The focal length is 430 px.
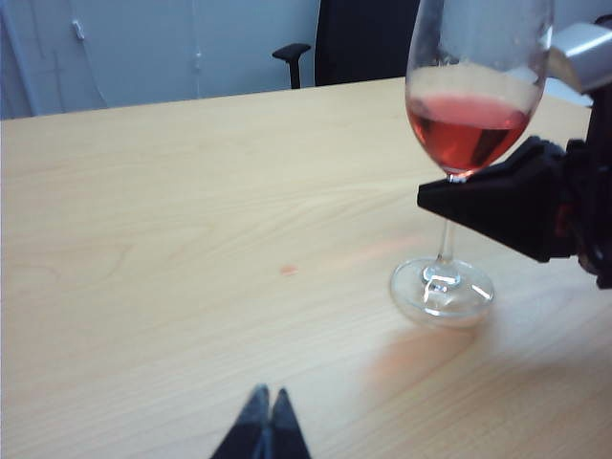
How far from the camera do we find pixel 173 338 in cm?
28.5

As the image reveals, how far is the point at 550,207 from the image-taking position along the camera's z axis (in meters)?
0.252

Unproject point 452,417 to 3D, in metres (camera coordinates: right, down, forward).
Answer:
(0.078, 0.105, 0.244)

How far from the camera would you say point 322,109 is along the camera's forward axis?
2.247 feet

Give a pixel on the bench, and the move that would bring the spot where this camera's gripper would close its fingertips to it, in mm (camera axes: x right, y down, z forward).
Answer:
(173, 239), offset (-113, -30, 282)

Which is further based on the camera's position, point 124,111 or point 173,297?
point 124,111

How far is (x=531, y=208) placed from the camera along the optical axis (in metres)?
0.257

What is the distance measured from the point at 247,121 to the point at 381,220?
0.302 m

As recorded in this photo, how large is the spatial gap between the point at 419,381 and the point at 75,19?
5.737ft

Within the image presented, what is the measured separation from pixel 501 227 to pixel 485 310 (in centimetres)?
7.8

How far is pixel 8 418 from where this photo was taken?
233 mm

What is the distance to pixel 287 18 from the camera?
186.0 centimetres

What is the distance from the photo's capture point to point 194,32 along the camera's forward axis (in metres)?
1.713

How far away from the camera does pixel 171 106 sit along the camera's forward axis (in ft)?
2.190

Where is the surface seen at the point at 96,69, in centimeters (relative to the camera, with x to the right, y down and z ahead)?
(-81.0, -60.0, 162.2)

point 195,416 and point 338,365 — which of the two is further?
point 338,365

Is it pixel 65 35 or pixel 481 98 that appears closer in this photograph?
pixel 481 98

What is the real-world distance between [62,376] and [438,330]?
23.8cm
